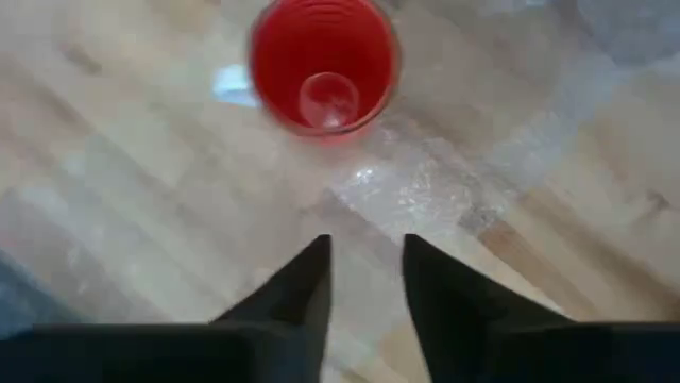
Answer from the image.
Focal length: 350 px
Camera-to-point at x=463, y=20 range? -> Roughly 30.0cm.
For this image, determine the depth of the point at x=391, y=195. -> Estimated at 30.0cm.
Distance from the point at x=422, y=131 to the point at x=45, y=147? -> 33.0cm
Work out how far the point at x=334, y=192 is from the camera's viewpoint. -> The point at x=334, y=192 sits about 30.0cm away.
From this vantage point, how far off is the point at x=514, y=123? -> 30.1cm.
